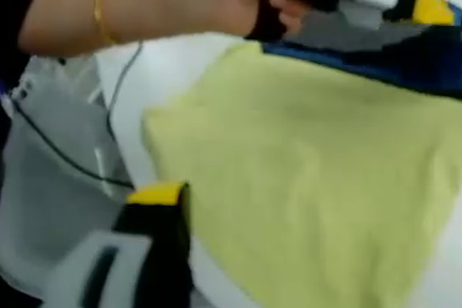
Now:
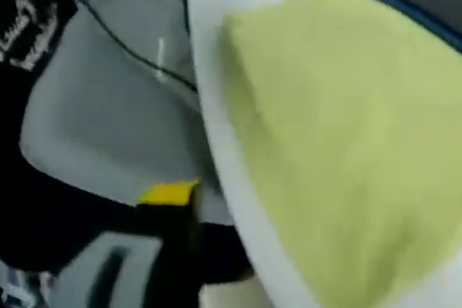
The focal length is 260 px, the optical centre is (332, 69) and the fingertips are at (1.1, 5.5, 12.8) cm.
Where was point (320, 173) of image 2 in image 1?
[270, 229]
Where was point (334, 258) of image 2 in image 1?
[314, 302]
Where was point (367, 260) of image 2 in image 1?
[349, 292]
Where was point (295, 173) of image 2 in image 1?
[246, 237]
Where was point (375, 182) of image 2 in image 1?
[323, 221]
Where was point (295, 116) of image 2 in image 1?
[229, 187]
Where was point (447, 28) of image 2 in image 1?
[346, 60]
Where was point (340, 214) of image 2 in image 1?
[302, 261]
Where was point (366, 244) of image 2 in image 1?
[341, 277]
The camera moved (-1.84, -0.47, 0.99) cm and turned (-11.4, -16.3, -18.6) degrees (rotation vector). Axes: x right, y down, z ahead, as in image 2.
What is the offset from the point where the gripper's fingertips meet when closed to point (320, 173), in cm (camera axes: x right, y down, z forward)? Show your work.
In image 1: (270, 229)
Lens distortion: too large to triangulate
Depth by eye: about 18.8 cm
Right of the camera: about -0.9 cm
Down from the camera: about 7.9 cm
From the fingertips = (right, down, depth) - fingertips = (-0.9, 7.9, 18.8) - (1.1, 5.5, 12.8) = (-2.0, 2.4, 6.0) cm
Is that point where the fingertips would close? no
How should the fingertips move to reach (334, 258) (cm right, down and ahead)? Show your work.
In image 1: (314, 302)
Lens distortion: too large to triangulate
Depth by eye: about 14.0 cm
Right of the camera: about 0.1 cm
Down from the camera: about 12.5 cm
From the fingertips = (right, down, depth) - fingertips = (0.1, 12.5, 14.0) - (1.1, 5.5, 12.8) = (-1.0, 7.0, 1.2) cm
Is that point where the fingertips would close? no
